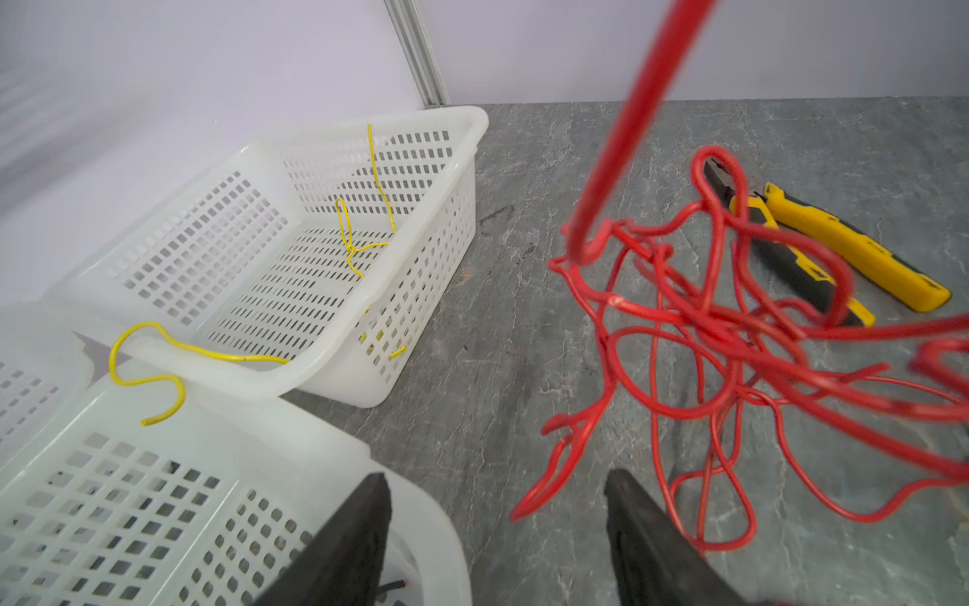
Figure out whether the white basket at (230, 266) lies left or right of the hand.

left

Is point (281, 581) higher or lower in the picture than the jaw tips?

lower

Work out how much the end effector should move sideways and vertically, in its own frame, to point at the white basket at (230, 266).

11.9 inches left and 2.4 inches down

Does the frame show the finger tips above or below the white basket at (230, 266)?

below

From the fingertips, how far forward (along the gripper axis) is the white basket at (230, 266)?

12.5 inches

